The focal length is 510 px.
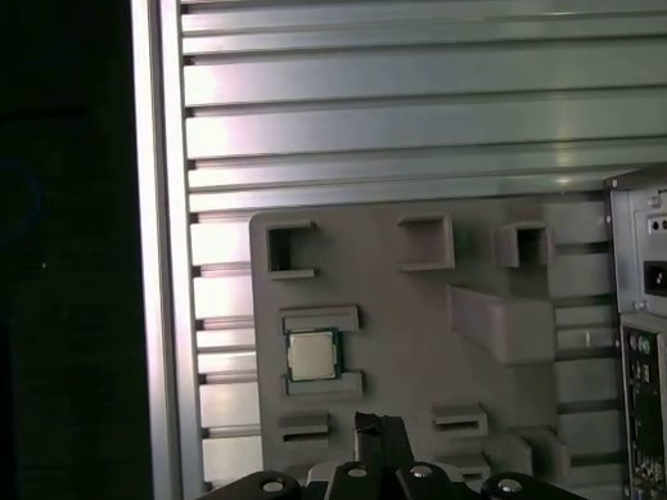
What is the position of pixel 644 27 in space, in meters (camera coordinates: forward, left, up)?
(0.382, -0.244, 0.174)

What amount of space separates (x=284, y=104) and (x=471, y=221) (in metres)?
0.17

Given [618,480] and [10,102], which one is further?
[10,102]

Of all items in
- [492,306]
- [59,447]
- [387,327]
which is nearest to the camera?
[492,306]

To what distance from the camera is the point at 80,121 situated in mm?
1244

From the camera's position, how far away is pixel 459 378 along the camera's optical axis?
37.4cm

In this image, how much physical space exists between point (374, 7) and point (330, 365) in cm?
27.1

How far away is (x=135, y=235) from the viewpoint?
4.074 feet

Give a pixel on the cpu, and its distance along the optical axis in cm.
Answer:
(314, 357), 36.2 cm

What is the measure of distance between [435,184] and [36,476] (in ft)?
4.26

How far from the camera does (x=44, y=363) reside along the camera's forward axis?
4.066ft

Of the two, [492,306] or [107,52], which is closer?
[492,306]

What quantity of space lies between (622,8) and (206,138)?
0.34 metres

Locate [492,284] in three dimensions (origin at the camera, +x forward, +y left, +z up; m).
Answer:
(0.375, -0.119, -0.026)

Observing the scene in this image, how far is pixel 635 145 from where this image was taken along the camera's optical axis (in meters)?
0.38

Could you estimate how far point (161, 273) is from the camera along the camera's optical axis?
38.4 cm

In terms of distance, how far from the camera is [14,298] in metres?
1.24

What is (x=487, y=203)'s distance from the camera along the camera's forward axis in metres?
0.38
